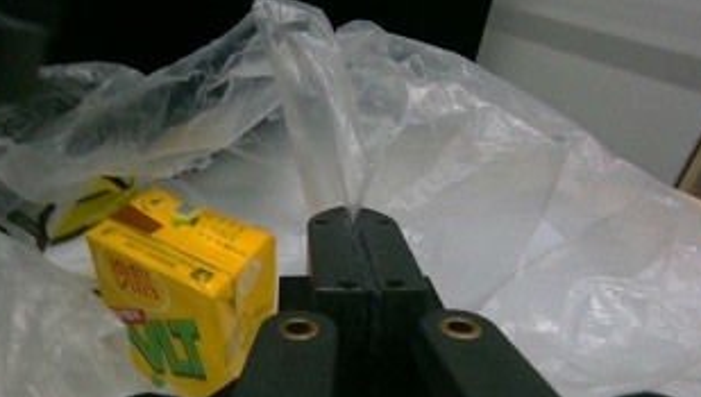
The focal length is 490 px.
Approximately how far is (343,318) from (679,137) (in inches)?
58.46

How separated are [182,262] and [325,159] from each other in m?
0.07

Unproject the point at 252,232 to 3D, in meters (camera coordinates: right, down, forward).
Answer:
(-0.038, 0.013, 0.187)

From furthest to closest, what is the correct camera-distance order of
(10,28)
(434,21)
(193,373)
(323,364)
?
1. (434,21)
2. (193,373)
3. (10,28)
4. (323,364)

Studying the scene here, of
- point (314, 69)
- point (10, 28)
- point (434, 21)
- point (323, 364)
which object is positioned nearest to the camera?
point (323, 364)

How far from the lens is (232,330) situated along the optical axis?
0.594 ft

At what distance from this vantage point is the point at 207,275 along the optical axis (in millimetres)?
168

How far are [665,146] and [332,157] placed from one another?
1440mm

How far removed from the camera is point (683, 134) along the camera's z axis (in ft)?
4.26

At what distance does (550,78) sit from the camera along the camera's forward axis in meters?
1.49

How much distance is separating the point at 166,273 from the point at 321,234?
3.38 inches

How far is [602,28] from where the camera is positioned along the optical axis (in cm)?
134.5

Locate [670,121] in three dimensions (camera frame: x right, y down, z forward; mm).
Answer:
(793, -191, 1310)

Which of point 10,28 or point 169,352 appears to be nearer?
point 10,28

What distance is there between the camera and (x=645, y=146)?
137.1 cm

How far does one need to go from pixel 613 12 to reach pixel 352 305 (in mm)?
1478

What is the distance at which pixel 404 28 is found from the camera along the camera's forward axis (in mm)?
1278

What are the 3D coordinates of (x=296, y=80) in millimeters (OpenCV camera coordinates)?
(-17, -37, 155)

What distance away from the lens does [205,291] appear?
164 mm

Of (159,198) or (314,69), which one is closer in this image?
(314,69)

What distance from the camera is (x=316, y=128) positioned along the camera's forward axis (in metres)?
0.15
